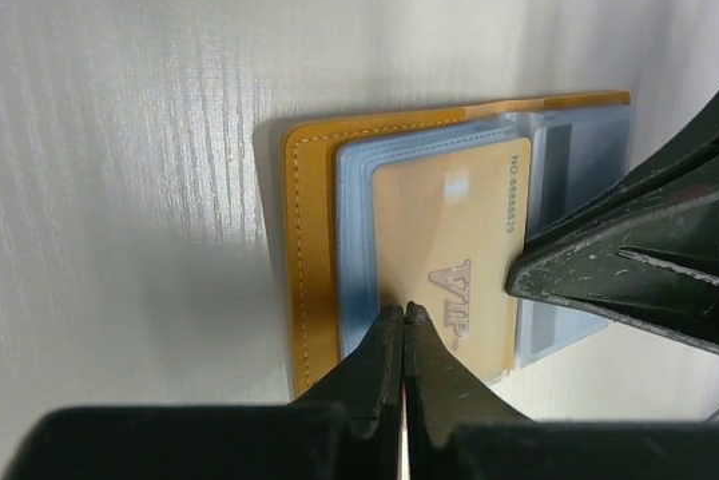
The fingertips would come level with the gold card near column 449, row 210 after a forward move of 1.1 inches.
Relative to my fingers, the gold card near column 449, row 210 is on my right.
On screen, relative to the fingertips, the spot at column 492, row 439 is lower.
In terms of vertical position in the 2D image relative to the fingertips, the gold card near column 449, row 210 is further up.
